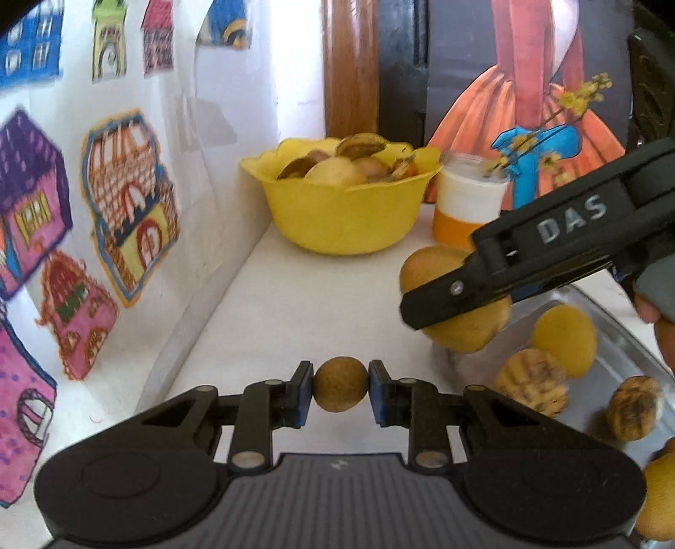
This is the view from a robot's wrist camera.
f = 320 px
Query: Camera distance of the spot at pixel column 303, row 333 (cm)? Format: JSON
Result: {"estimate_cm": 24.3}
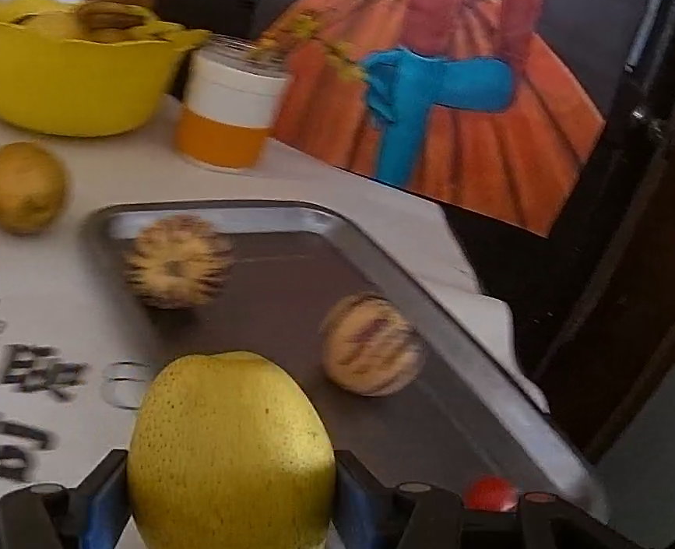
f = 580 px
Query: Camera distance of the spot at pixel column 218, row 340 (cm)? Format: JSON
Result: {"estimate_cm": 28.1}
